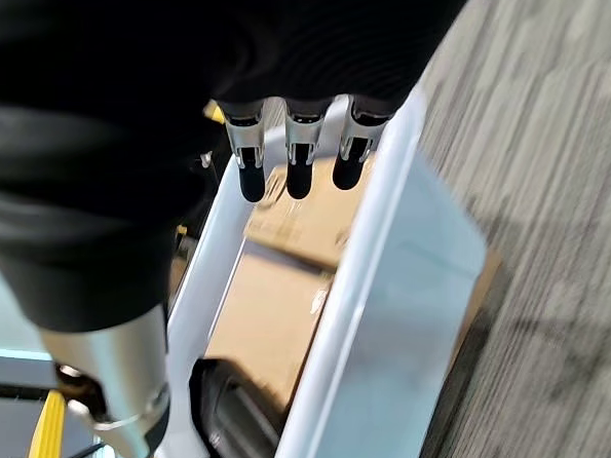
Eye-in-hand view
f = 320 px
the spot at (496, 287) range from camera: 49.4 cm.
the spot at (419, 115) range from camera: 25.1 cm.
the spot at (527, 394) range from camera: 41.7 cm.
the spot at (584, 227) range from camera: 44.9 cm.
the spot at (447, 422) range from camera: 47.3 cm.
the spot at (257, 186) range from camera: 16.9 cm.
